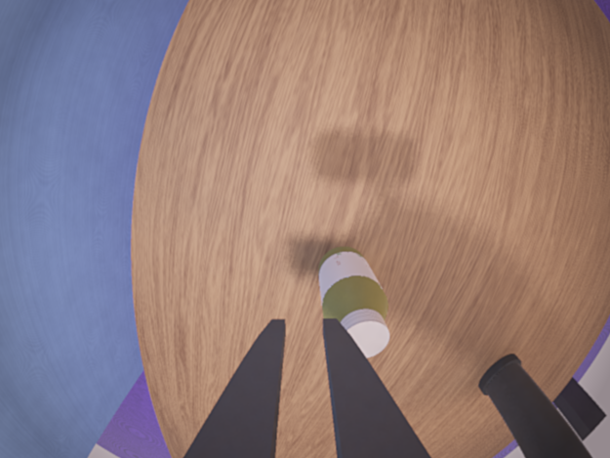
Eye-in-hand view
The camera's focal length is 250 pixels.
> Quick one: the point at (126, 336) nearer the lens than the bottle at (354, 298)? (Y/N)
N
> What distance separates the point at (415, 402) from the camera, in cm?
Close to 29.9 cm.
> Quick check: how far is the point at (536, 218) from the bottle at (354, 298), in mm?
Somewhere around 284 mm.
